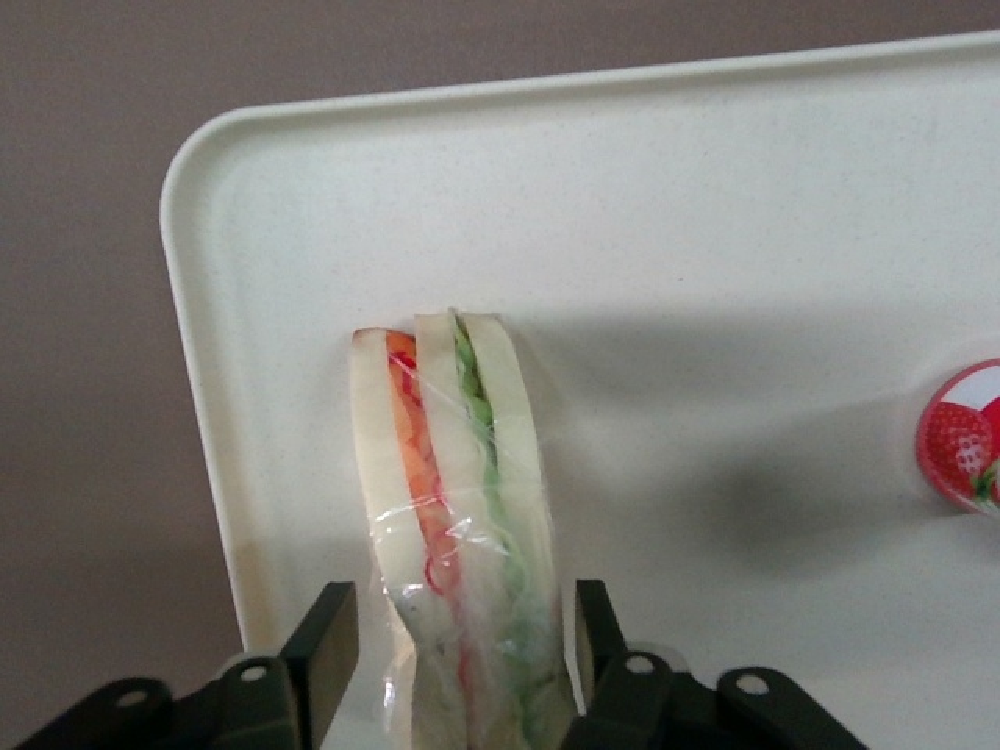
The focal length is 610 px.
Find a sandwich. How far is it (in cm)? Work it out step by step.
Location: (452, 502)
Edges: (372, 546), (550, 524)
Span in pixels = √((550 − 372)² + (546 − 524)²) = 179 px
Physical span ≈ 4.2 cm
Depth = focal length × physical span ÷ span in pixels = 610 × 4.2 ÷ 179 = 14.3 cm
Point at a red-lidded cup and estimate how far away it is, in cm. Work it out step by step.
Location: (966, 455)
Edges: (957, 374), (957, 505)
Span in pixels = 505 − 374 = 131 px
Physical span ≈ 4.0 cm
Depth = focal length × physical span ÷ span in pixels = 610 × 4.0 ÷ 131 = 18.6 cm
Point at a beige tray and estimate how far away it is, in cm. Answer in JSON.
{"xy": [702, 235], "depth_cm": 17.9}
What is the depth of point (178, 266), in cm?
18.1
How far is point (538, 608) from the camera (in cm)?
13.9
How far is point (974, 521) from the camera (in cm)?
19.5
